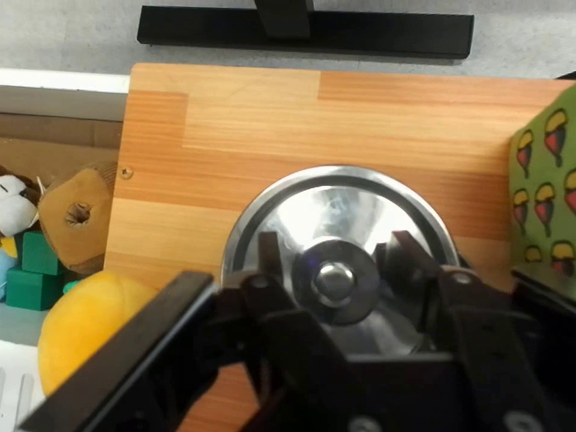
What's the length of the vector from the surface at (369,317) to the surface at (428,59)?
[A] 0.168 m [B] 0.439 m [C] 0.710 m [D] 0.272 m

[C] 0.710 m

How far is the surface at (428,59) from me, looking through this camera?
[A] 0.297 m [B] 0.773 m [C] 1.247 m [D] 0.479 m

[B] 0.773 m

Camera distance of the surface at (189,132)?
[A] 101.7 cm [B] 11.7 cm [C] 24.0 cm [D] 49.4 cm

[C] 24.0 cm

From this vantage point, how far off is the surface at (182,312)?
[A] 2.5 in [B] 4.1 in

[B] 4.1 in

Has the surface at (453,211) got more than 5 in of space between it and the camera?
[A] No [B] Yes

[B] Yes

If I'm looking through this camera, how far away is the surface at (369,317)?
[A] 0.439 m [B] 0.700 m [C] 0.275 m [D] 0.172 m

[D] 0.172 m

